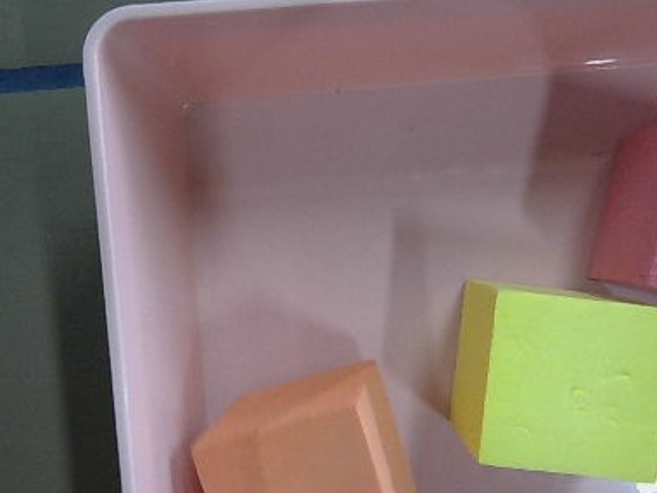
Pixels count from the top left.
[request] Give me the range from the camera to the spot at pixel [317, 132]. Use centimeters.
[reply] Approximately 33.6cm
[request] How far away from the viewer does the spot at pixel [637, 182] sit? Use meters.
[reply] Approximately 0.311m
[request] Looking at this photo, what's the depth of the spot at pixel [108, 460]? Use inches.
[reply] Approximately 13.3in
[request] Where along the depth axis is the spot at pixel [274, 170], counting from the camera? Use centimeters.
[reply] Approximately 33.6cm
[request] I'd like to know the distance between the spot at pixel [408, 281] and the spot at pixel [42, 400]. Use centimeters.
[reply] Approximately 16.2cm
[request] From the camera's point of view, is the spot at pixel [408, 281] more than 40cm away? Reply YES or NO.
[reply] NO
